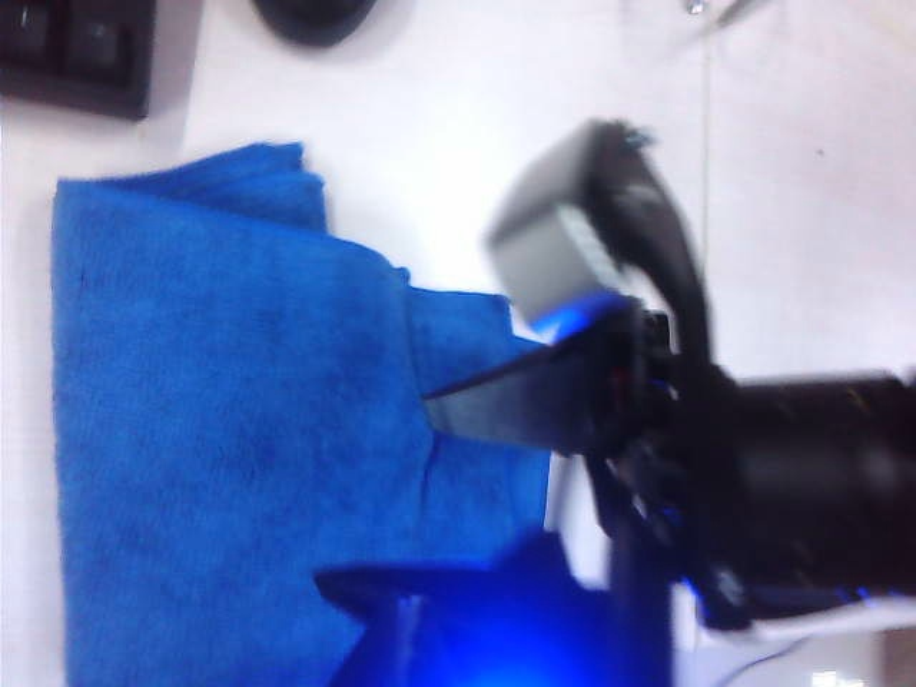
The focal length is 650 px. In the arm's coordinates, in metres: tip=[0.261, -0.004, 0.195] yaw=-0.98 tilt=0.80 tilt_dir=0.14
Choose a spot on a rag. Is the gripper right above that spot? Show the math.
Rag: pixel (231, 431)
Where the gripper would land: (265, 526)
Error right in the image ≈ -0.015 m
Error up in the image ≈ 0.032 m
Image right, in the arm's axes = (cos(yaw), sin(yaw)) = (cos(-0.98), sin(-0.98)) = (0.557, -0.830)
Image up, in the arm's axes = (-sin(yaw), cos(yaw)) = (0.830, 0.557)
Move = error right × image right + error up × image up = -0.015 × (0.557, -0.830) + 0.032 × (0.830, 0.557) = (0.018, 0.030) m
New position = tip + move = (0.261, -0.004) + (0.018, 0.030) = (0.279, 0.026) m
Distance to move = √(0.018² + 0.030²) = 0.035 m
Lined up (within 0.02 m)? 0.035 ≥ 0.02, so no
